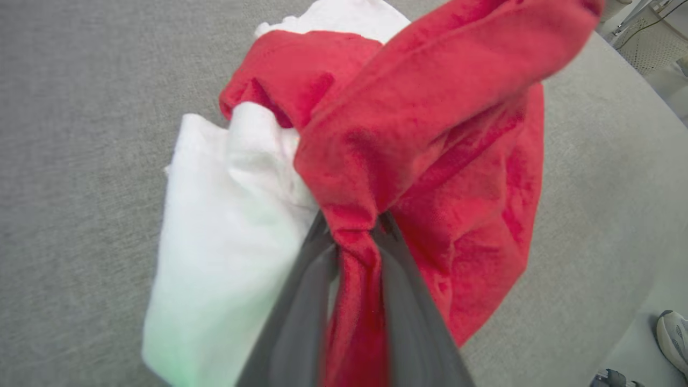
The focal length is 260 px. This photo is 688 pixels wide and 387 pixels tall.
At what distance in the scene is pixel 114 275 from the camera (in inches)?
3.88

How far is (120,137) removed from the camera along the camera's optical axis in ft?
0.391

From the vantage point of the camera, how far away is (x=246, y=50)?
6.37 inches

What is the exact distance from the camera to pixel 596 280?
0.179 meters

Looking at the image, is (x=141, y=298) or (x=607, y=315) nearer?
(x=141, y=298)

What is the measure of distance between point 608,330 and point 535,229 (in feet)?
0.276

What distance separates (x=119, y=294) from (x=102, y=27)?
0.494ft

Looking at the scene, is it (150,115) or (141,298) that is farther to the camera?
(150,115)

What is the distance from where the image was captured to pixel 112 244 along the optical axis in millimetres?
102

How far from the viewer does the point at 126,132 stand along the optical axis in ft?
0.397

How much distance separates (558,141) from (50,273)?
329 mm

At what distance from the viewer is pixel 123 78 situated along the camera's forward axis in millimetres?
132

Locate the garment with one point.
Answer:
[430,135]

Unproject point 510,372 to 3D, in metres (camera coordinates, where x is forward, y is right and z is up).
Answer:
(0.134, 0.089, -0.100)

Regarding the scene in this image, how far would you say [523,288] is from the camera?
154 millimetres

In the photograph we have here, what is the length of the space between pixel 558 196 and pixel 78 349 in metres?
0.282

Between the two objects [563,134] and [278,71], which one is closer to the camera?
[278,71]

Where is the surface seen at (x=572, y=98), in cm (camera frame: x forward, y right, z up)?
(26.1, 23.6, 8.9)
